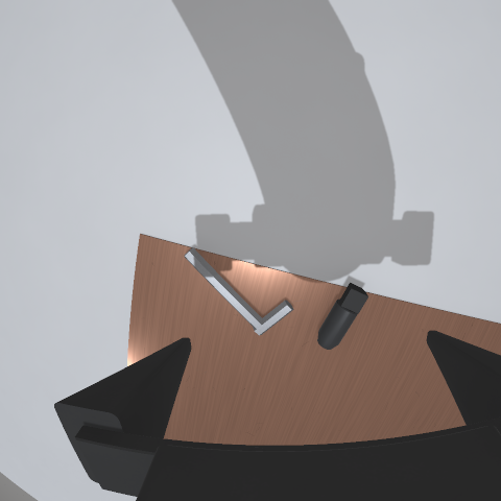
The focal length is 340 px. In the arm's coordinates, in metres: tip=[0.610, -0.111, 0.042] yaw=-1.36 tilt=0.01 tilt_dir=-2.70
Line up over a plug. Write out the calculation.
Plug: pixel (341, 316)
Spot straight below the gripper: (302, 278)
Gap right in the picture ≈ 0.023 m
Gap up in the picture ≈ -0.019 m
Picture right, in the arm's axes = (cos(yaw), sin(yaw)) = (cos(-1.36), sin(-1.36)) = (0.209, -0.978)
Picture up, in the arm's axes = (-sin(yaw), cos(yaw)) = (0.978, 0.209)
Move = gap right × picture right + gap up × picture up = 0.023 × (0.209, -0.978) + (-0.019) × (0.978, 0.209) = (-0.014, -0.026) m
Goal = tip + move = (0.610, -0.111) + (-0.014, -0.026) = (0.596, -0.137) m
Distance to move = √((-0.014)² + (-0.026)²) = 0.030 m
Lined up already (within 0.02 m)? 0.030 ≥ 0.02, so no
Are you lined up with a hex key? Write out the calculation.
Hex key: pixel (236, 299)
Spot straight below the gripper: (302, 278)
Gap right in the picture ≈ -0.043 m
Gap up in the picture ≈ -0.010 m
Picture right, in the arm's axes = (cos(yaw), sin(yaw)) = (cos(-1.36), sin(-1.36)) = (0.209, -0.978)
Picture up, in the arm's axes = (-sin(yaw), cos(yaw)) = (0.978, 0.209)
Move = gap right × picture right + gap up × picture up = -0.043 × (0.209, -0.978) + (-0.010) × (0.978, 0.209) = (-0.019, 0.040) m
Goal = tip + move = (0.610, -0.111) + (-0.019, 0.040) = (0.591, -0.071) m
Distance to move = √((-0.019)² + 0.040²) = 0.044 m
Lined up (within 0.02 m)? 0.044 ≥ 0.02, so no
